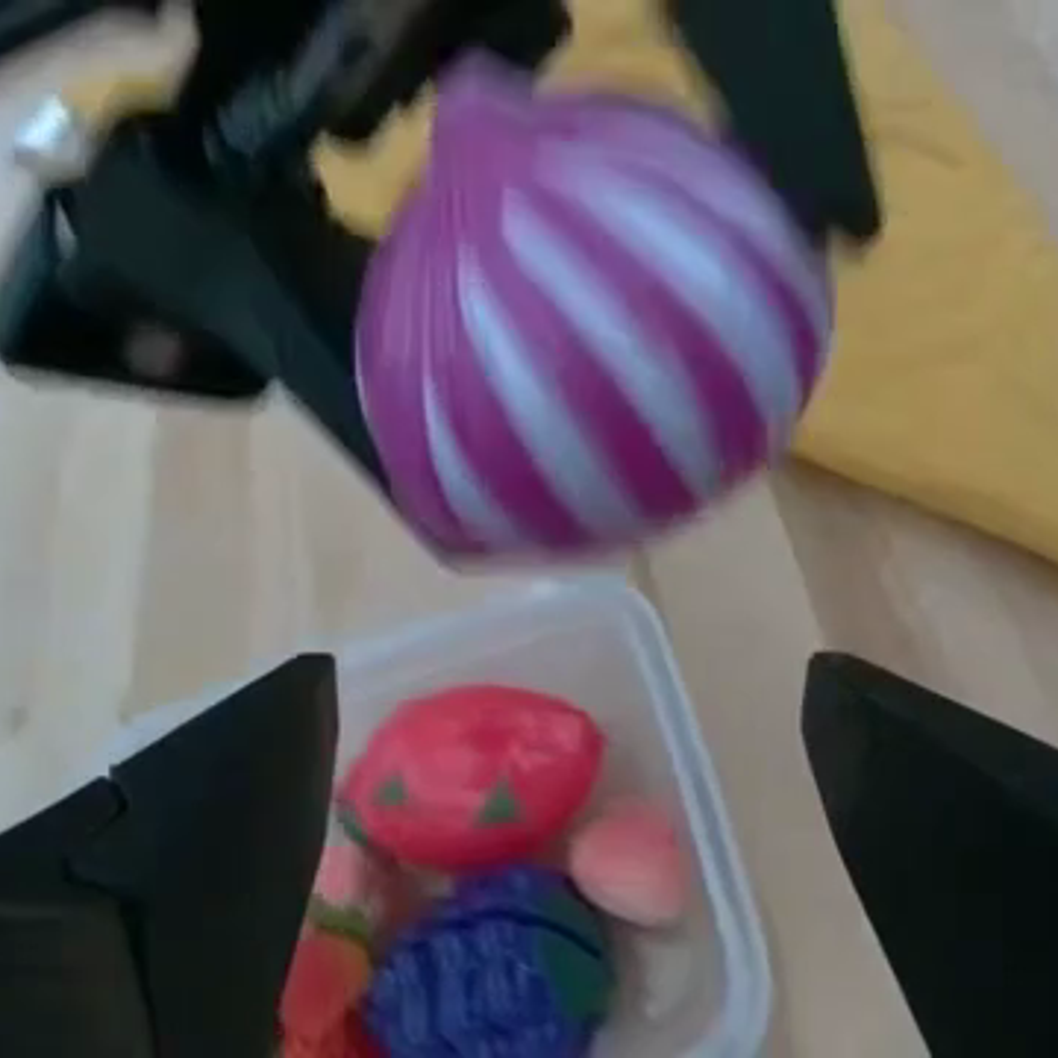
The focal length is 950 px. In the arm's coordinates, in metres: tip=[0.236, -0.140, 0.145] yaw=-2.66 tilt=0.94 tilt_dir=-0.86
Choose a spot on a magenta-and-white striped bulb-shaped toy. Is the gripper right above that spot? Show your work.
Magenta-and-white striped bulb-shaped toy: at (598, 292)
Where the gripper would land: (717, 927)
Error right in the picture ≈ 0.012 m (measured in the arm's xy plane; from this camera angle, the point appears left of the landing spot)
Error up in the picture ≈ 0.019 m
Picture right, in the arm's axes = (cos(yaw), sin(yaw)) = (cos(-2.66), sin(-2.66)) = (-0.886, -0.463)
Picture up, in the arm's axes = (-sin(yaw), cos(yaw)) = (0.463, -0.886)
Move = error right × picture right + error up × picture up = 0.012 × (-0.886, -0.463) + 0.019 × (0.463, -0.886) = (-0.002, -0.022) m
New position = tip + move = (0.236, -0.140) + (-0.002, -0.022) = (0.234, -0.162) m
Length of the move = √((-0.002)² + (-0.022)²) = 0.022 m
Lined up (within 0.02 m)? 0.022 ≥ 0.02, so no
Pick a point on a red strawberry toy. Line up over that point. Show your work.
Red strawberry toy: at (468, 780)
Where the gripper would land: (717, 927)
Error right in the picture ≈ -0.051 m
Error up in the picture ≈ 0.029 m
Picture right, in the arm's axes = (cos(yaw), sin(yaw)) = (cos(-2.66), sin(-2.66)) = (-0.886, -0.463)
Picture up, in the arm's axes = (-sin(yaw), cos(yaw)) = (0.463, -0.886)
Move = error right × picture right + error up × picture up = -0.051 × (-0.886, -0.463) + 0.029 × (0.463, -0.886) = (0.059, -0.002) m
New position = tip + move = (0.236, -0.140) + (0.059, -0.002) = (0.295, -0.142) m
Length of the move = √(0.059² + (-0.002)²) = 0.059 m
Lined up to begin with (within 0.02 m)? 0.059 ≥ 0.02, so no
